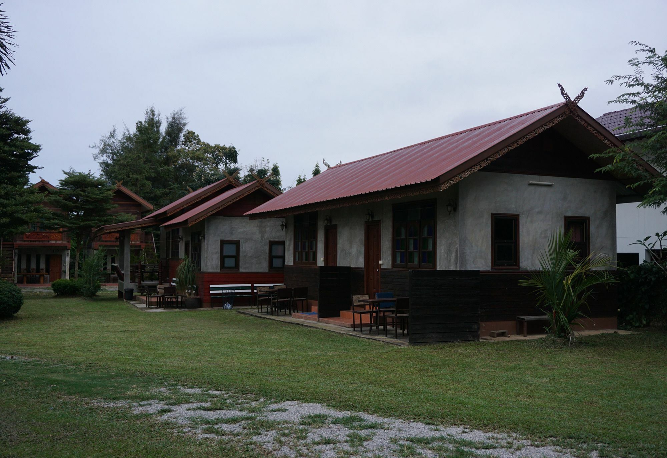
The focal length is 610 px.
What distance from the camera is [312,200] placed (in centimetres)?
1634

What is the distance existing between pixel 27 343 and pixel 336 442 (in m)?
8.91

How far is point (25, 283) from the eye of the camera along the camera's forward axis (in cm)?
4159

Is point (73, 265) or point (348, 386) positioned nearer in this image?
point (348, 386)

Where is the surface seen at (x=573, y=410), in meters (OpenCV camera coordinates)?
(2.57, 1.94, 6.49)

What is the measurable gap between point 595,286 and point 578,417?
8250 mm

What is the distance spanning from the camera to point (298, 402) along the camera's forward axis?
6.70 meters

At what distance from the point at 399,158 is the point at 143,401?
1135 centimetres

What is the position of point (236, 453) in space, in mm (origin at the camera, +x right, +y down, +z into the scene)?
(-787, 1823, 4918)

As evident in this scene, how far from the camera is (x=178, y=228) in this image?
82.5ft

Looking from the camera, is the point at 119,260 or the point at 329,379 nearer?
the point at 329,379

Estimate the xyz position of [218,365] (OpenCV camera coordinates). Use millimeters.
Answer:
(-1746, 2078, 9227)

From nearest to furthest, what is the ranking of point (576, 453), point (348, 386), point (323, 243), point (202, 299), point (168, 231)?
point (576, 453)
point (348, 386)
point (323, 243)
point (202, 299)
point (168, 231)

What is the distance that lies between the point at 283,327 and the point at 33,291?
23464 millimetres

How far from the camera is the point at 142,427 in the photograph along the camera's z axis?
18.4ft

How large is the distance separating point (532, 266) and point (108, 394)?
9109 millimetres

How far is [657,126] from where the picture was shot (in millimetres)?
13000

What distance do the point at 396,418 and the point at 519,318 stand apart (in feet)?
24.1

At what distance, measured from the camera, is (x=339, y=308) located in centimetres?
1602

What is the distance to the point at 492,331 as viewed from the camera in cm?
1249

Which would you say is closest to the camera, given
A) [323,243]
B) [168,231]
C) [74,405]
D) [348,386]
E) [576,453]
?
[576,453]

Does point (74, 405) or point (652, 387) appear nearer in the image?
point (74, 405)

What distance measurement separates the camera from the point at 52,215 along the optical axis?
34000mm
